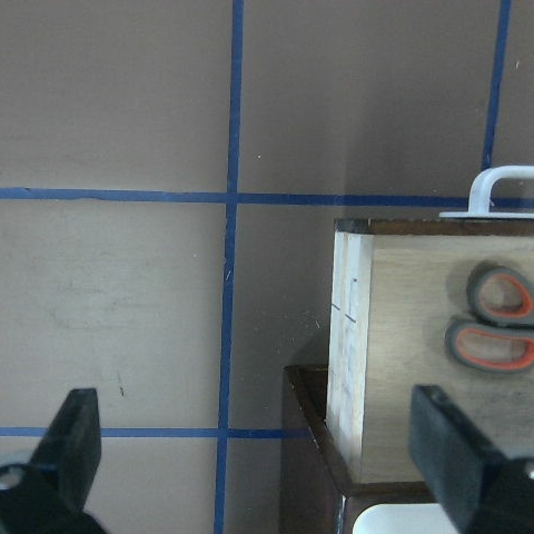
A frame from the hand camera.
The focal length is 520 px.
For the gripper to line up with the handle near [481, 189], what vertical move in the tool frame is needed? Tell me briefly.
Answer:
It's 2.0 inches up.
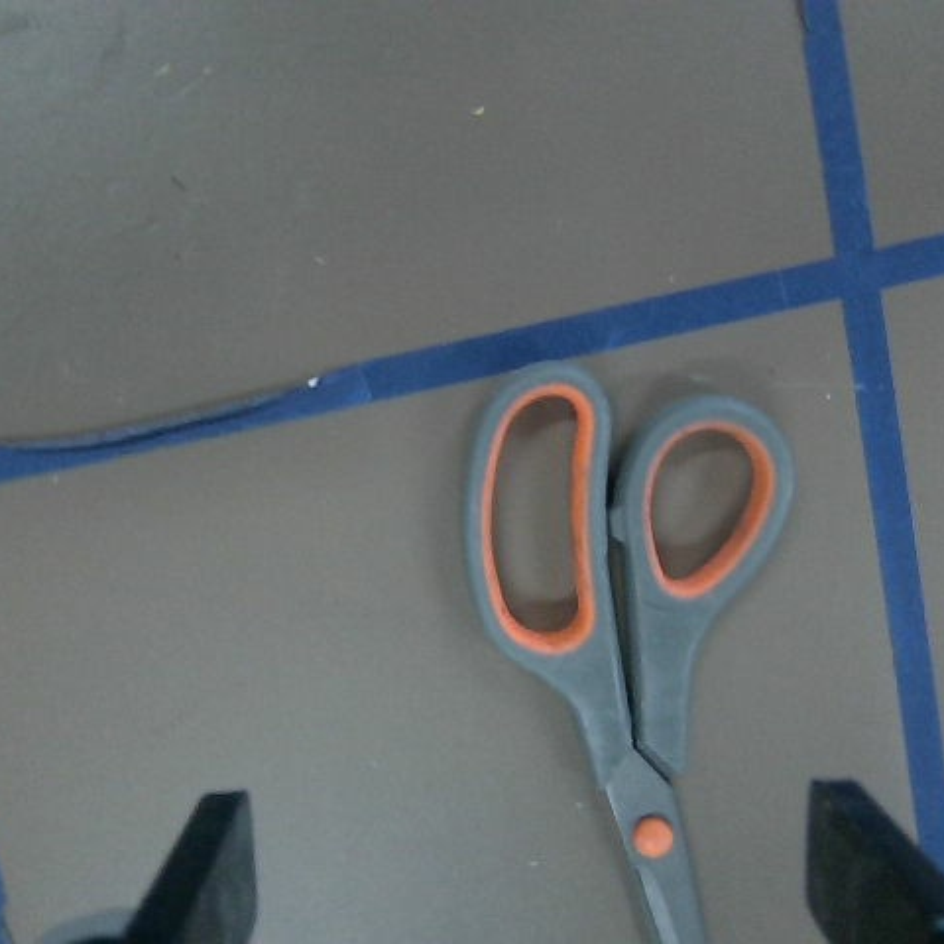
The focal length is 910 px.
For the gripper to line up with the handle near [573, 657], what vertical move in the tool frame is needed? Tell me briefly.
Answer:
It's 0.4 inches up.
